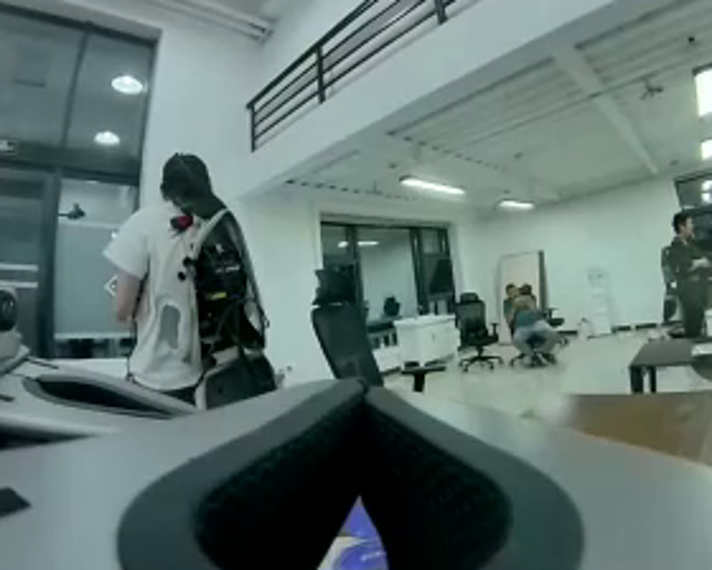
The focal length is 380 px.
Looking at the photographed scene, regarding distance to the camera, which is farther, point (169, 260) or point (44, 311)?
point (44, 311)

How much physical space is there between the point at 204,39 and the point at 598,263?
7.08 metres

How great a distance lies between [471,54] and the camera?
2.08 m

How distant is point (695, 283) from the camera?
3498 millimetres

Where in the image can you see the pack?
(349, 566)

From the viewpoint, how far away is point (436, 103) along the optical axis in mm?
2569

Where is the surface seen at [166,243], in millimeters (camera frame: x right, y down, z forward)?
(-564, -109, 1077)

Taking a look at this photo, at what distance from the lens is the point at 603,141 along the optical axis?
386.1cm

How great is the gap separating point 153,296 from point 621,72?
3583mm

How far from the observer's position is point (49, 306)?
141.55 inches

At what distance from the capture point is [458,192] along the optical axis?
538.1 cm

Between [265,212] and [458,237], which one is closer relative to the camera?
[265,212]

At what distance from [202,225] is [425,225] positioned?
236.14 inches

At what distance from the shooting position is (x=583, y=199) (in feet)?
19.04

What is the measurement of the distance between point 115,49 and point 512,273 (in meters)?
7.31

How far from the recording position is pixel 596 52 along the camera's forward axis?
7.241 feet

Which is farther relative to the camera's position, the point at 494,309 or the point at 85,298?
the point at 494,309

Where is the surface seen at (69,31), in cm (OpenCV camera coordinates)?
(-375.0, -303.2, 353.4)
